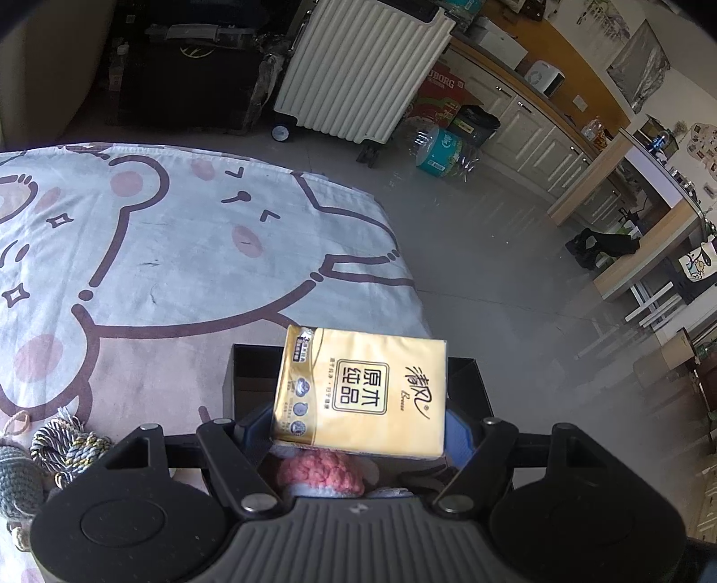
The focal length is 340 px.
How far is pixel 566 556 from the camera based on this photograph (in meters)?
0.040

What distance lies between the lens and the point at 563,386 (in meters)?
0.767

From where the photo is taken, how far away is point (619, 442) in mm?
785

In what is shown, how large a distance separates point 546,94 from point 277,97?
5.172 feet

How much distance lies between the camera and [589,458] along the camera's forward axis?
0.073 metres

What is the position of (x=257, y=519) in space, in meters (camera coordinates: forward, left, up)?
(0.057, 0.020, -0.038)

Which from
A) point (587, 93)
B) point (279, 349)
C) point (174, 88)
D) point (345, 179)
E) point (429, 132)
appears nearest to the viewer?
point (279, 349)

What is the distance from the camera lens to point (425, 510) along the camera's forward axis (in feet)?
0.198

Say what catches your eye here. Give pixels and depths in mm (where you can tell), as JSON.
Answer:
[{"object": "striped cord knot", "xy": [67, 443]}, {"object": "white suitcase", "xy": [358, 67], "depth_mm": 661}, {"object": "cloth", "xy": [179, 250], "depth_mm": 282}, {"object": "red carton", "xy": [442, 91], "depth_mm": 986}, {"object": "yellow tissue pack", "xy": [360, 395], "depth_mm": 122}]

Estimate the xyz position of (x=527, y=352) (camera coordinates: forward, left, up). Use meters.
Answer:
(0.761, -0.422, -0.060)

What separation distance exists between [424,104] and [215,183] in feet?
3.384

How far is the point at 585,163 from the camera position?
5.113 ft

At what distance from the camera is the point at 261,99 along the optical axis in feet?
2.218

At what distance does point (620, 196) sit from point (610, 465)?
2.798 metres

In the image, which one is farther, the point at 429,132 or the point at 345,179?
the point at 429,132

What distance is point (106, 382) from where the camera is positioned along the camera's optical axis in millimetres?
193

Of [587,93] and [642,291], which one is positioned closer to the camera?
[642,291]

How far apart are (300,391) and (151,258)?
0.776 ft
